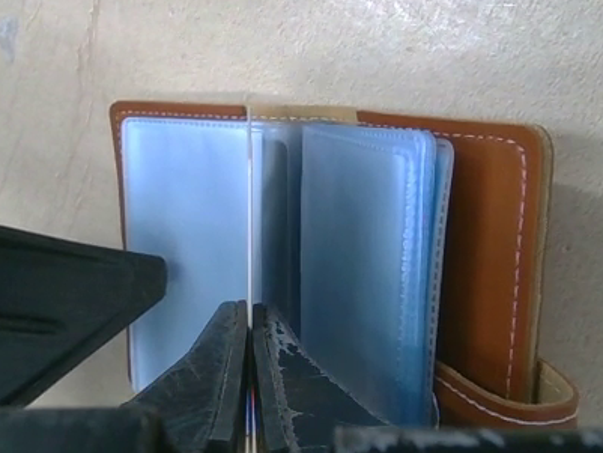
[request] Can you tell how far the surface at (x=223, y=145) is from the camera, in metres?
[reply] 0.166m
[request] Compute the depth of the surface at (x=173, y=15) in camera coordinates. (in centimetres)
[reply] 20.2cm
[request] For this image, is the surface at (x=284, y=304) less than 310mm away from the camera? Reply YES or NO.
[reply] YES
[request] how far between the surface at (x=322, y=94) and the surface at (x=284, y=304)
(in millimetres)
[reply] 60mm
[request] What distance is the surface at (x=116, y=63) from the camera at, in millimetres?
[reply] 220mm
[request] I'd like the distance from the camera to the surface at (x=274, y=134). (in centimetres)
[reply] 15.6cm
